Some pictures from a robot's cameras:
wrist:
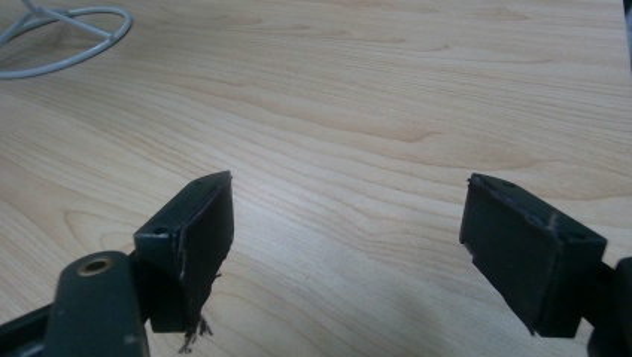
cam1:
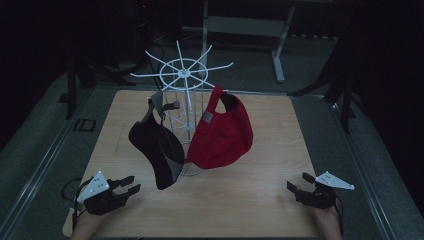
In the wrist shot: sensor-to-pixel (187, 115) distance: 21.2 centimeters
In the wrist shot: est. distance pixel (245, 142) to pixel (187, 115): 5.3 centimeters
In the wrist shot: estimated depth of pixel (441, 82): 20.7 centimeters
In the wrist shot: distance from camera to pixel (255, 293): 12.8 centimeters
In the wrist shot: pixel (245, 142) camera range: 18.8 centimeters
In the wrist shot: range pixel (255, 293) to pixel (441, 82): 17.0 centimeters
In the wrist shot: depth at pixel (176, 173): 17.7 centimeters
